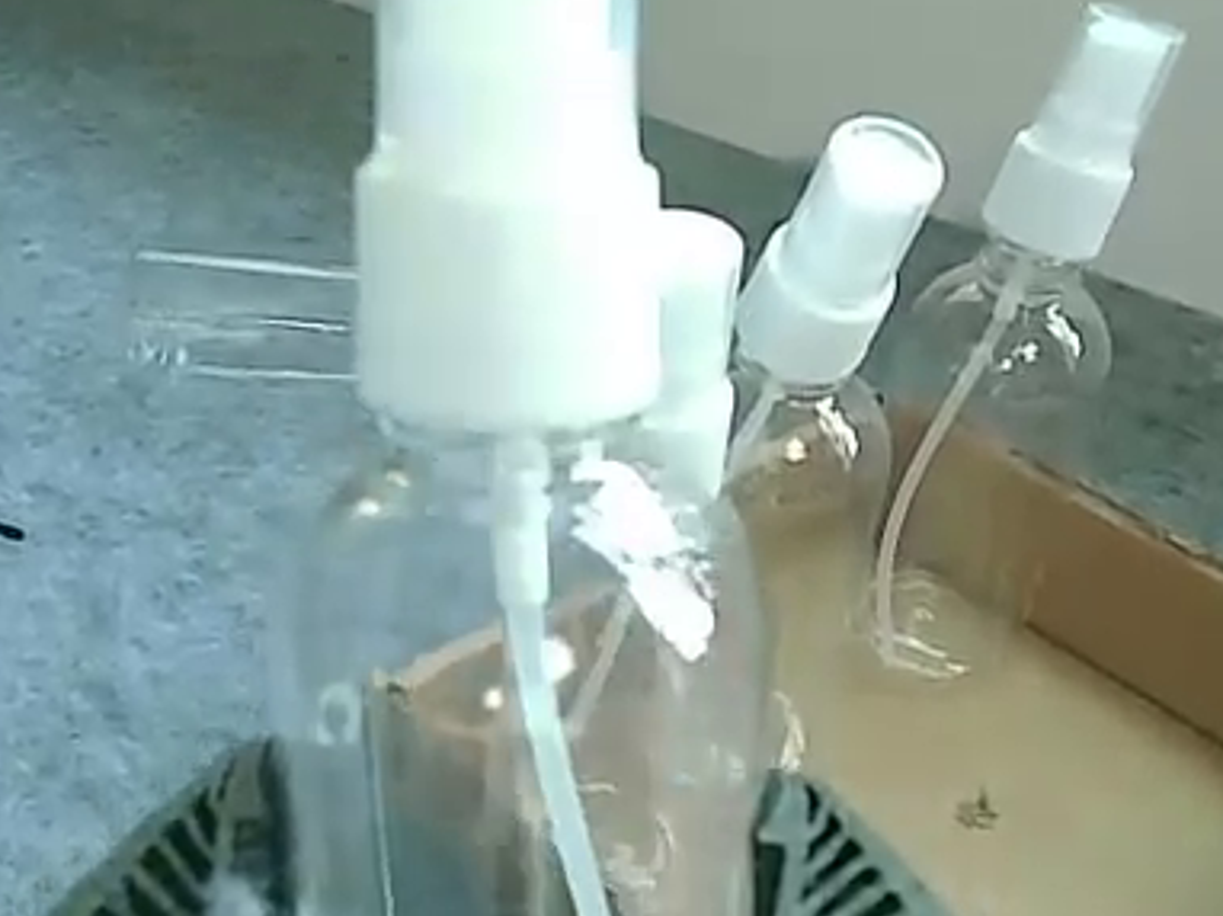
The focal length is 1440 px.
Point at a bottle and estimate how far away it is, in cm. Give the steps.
Position in the image: (1003, 353)
Endpoints: (895, 671), (1115, 11)
Size in pixels = √((1115 − 895)² + (671 − 11)²) = 696 px
Real size ≈ 14.9 cm
Depth = focal length × real size ÷ size in pixels = 1440 × 14.9 ÷ 696 = 30.8 cm
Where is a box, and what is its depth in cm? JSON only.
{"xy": [1189, 808], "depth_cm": 30.5}
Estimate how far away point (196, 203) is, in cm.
48.1
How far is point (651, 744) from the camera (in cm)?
10.7
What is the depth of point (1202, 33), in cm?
42.6
